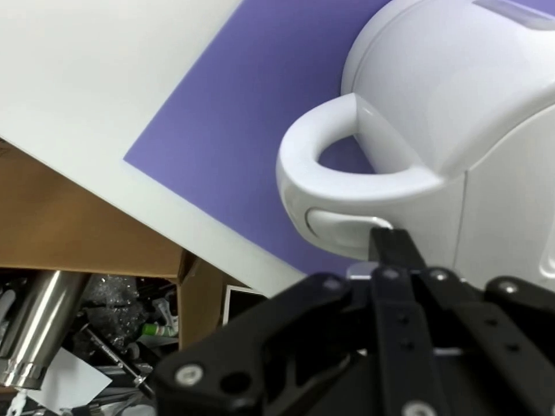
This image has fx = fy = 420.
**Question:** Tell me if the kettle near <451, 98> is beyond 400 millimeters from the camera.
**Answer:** nope

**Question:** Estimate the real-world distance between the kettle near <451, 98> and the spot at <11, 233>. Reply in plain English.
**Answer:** Straight line: 765 millimeters.

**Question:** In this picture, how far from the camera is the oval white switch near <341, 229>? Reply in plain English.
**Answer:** 169 millimeters or so.

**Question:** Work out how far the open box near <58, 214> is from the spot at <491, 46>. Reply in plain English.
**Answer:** Around 776 millimeters, point to point.

